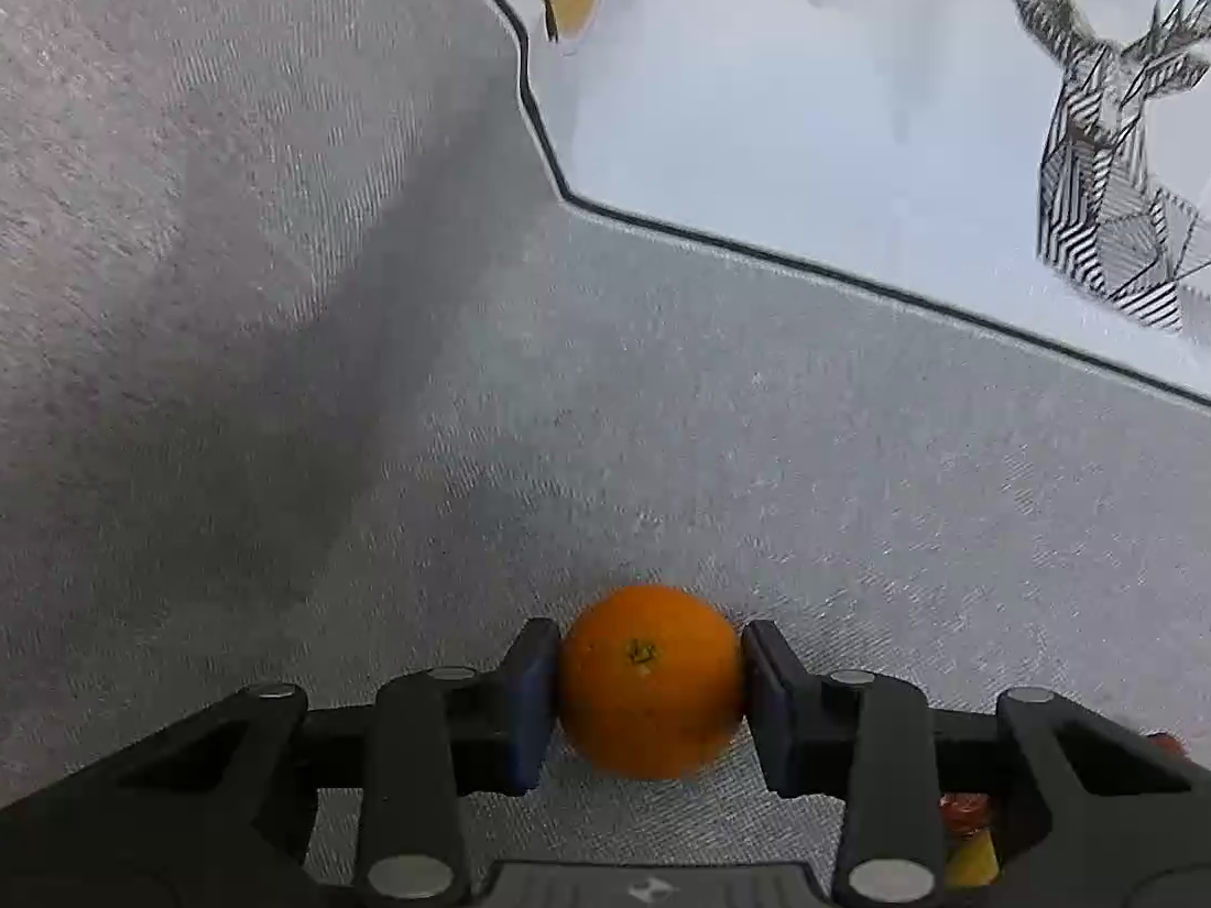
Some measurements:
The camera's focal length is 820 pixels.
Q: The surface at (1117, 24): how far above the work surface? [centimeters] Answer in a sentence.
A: It's 4.6 cm up.
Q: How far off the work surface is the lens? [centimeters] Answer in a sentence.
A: The camera is at 18.1 cm.
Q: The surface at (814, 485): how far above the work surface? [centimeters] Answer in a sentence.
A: Its height is 0.0 cm.
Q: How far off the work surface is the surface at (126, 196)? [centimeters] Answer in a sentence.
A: Its height is 10.8 cm.
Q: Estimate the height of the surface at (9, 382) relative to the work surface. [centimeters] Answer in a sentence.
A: Its height is 10.6 cm.
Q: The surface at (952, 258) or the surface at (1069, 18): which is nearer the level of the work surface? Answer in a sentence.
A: The surface at (952, 258) is lower.
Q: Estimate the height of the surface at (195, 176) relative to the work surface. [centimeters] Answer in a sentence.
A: It's 10.2 cm up.
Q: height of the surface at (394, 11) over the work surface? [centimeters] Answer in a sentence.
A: Its height is 9.6 cm.
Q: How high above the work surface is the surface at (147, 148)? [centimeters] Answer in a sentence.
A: It's 11.0 cm up.
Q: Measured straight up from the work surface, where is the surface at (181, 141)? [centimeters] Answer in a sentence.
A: It's 10.7 cm up.
